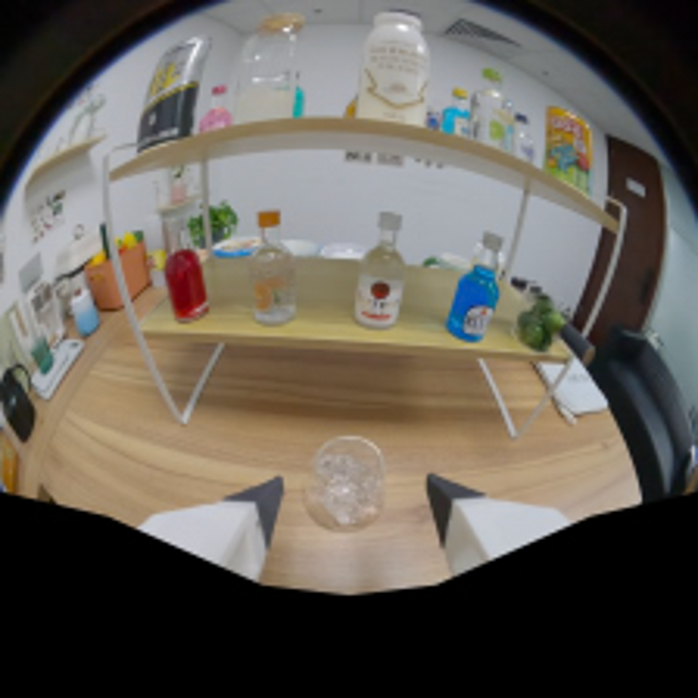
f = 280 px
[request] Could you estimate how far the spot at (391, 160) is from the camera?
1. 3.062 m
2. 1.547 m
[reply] 2
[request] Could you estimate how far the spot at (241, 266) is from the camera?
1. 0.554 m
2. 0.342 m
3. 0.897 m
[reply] 2
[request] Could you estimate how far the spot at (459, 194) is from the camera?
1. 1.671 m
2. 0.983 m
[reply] 1
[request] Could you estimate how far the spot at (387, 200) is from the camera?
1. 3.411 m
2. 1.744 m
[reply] 2
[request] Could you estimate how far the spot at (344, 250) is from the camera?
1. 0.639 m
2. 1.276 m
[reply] 1
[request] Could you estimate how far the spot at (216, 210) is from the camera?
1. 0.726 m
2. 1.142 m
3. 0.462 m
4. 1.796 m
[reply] 2
